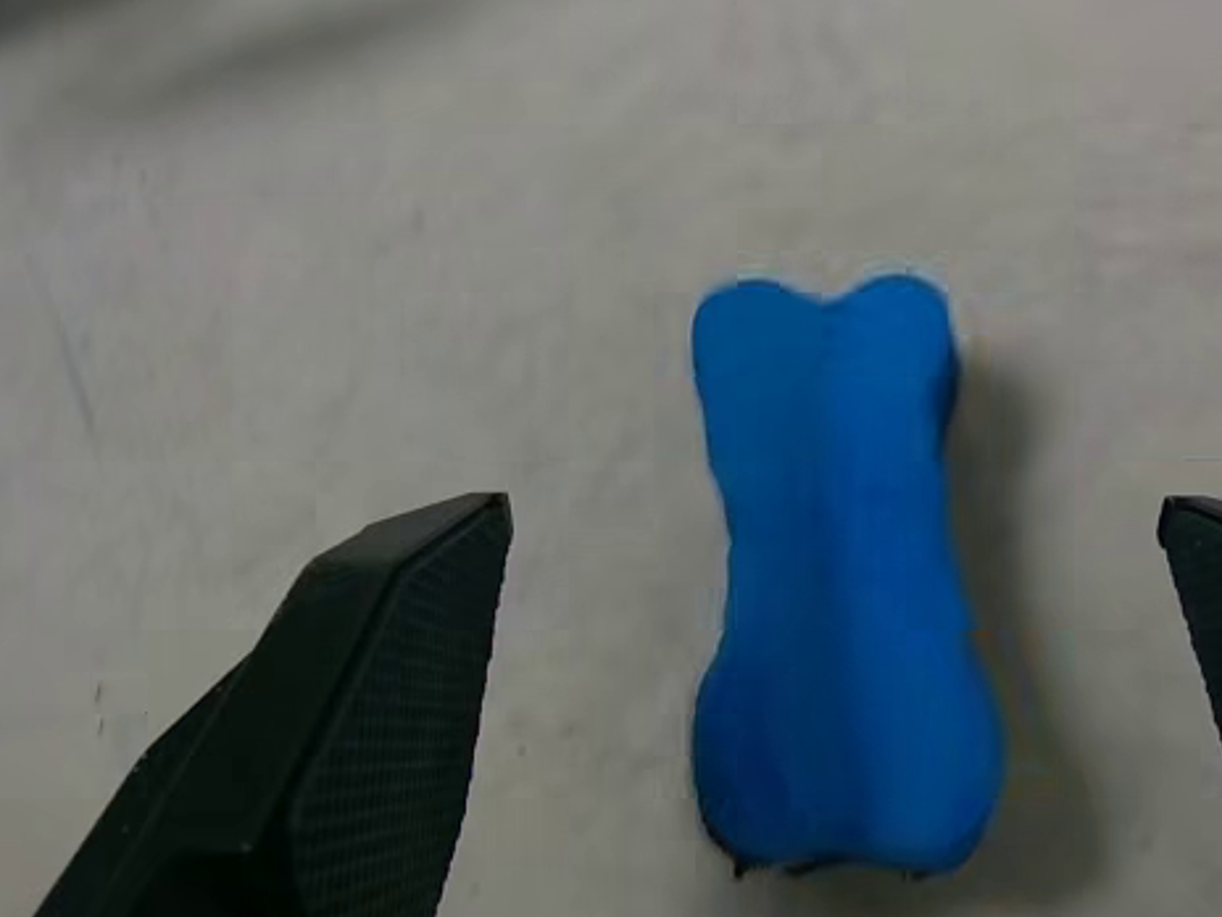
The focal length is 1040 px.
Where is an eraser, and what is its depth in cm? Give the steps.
Position in the image: (838, 578)
Edges: (846, 291), (849, 863)
Apparent size = √((849 − 846)² + (863 − 291)²) = 572 px
True size ≈ 7.1 cm
Depth = focal length × true size / apparent size = 1040 × 7.1 / 572 = 12.9 cm
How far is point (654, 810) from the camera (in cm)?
12.9
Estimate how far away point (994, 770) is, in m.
0.109
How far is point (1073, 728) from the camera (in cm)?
12.7
